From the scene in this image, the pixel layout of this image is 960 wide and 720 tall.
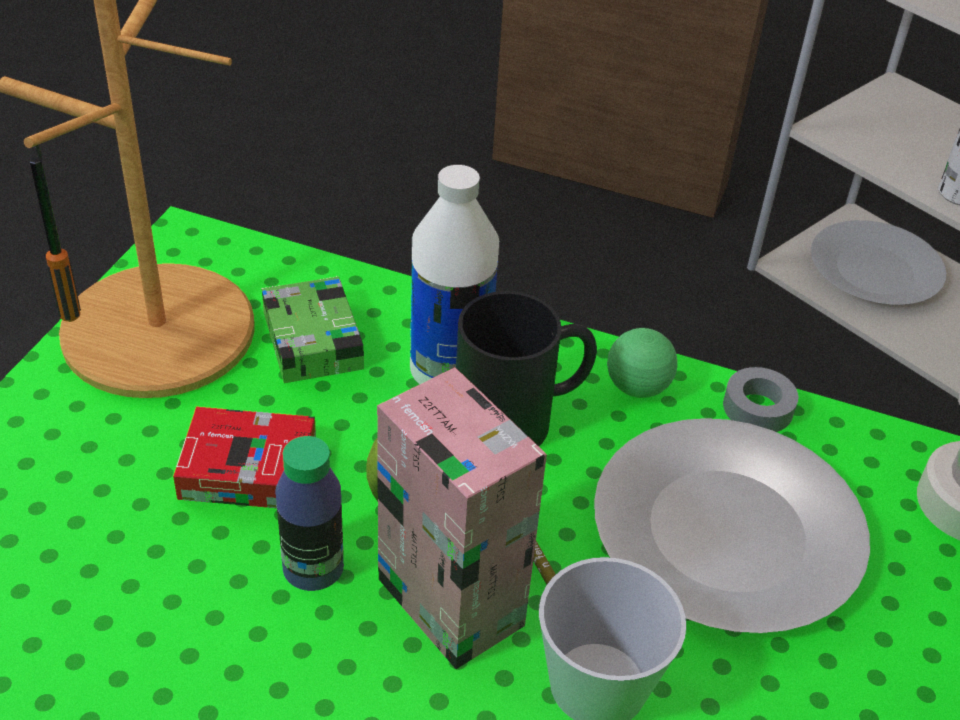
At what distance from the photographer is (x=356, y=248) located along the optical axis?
2177mm

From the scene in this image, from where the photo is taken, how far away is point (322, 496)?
835mm

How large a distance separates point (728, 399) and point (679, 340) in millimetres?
1025

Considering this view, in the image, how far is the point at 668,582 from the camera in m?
0.900

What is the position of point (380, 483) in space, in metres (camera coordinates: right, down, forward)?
(-0.064, 0.080, 0.828)

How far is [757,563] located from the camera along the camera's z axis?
0.926 m

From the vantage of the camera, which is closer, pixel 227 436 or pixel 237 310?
pixel 227 436

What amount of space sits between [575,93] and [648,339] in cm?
129.0

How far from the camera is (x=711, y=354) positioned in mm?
2027

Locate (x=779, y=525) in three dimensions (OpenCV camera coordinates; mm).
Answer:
(223, 123, 953)

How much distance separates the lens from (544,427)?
0.995 m

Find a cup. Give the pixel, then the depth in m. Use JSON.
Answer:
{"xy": [608, 636], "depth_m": 0.863}

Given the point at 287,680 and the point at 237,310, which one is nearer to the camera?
the point at 287,680

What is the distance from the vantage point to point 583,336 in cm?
97.7

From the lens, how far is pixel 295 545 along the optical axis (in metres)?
0.861

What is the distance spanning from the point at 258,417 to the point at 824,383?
123.8 centimetres

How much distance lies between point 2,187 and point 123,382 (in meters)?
1.396

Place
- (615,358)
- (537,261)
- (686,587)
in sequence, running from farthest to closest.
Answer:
(537,261) > (615,358) > (686,587)
